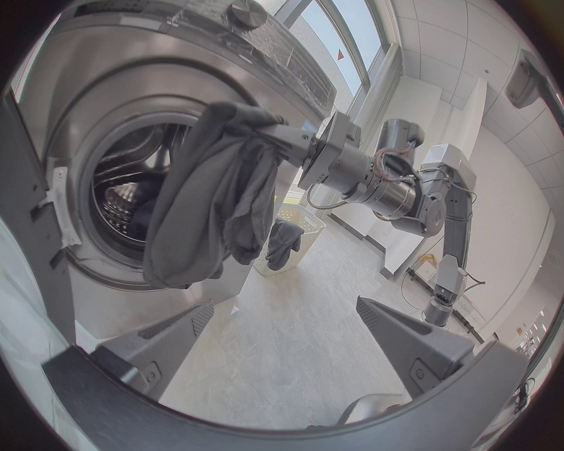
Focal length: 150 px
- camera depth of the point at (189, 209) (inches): 6.1
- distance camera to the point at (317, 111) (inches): 11.9
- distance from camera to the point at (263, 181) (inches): 6.4
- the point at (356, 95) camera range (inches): 57.8
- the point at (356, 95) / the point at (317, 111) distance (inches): 79.2
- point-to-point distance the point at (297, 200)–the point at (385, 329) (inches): 81.0
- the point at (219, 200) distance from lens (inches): 6.6
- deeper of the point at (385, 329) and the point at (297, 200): point at (297, 200)
